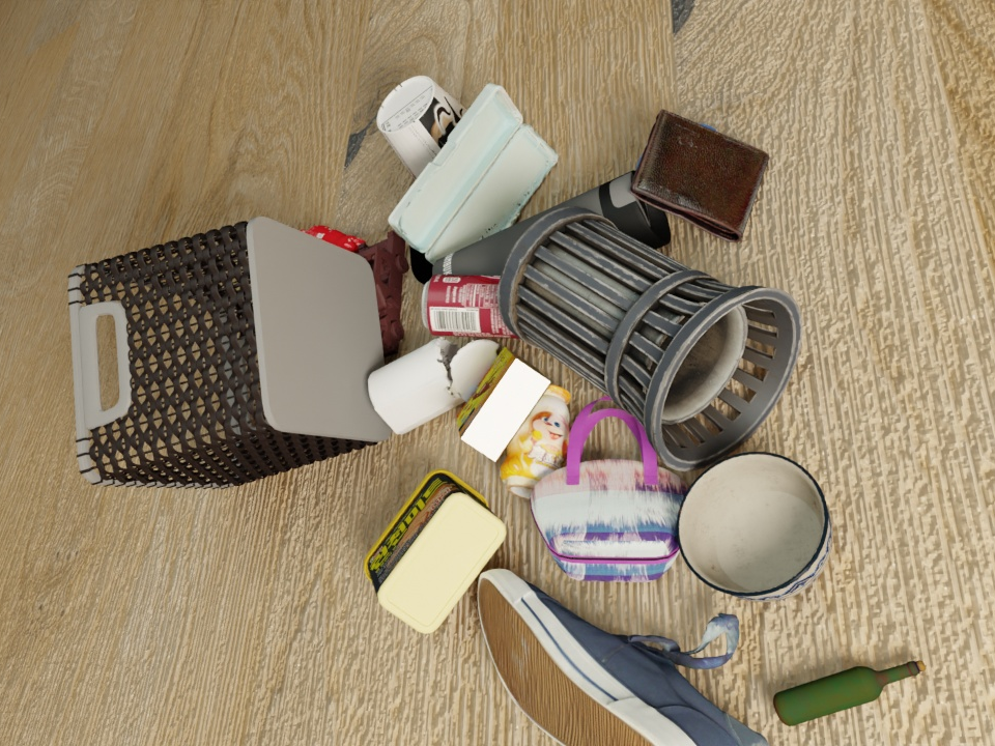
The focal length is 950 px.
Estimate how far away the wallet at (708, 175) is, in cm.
92.2
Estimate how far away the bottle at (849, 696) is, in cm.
67.4
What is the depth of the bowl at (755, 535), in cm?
74.3
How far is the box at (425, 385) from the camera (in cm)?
101.1
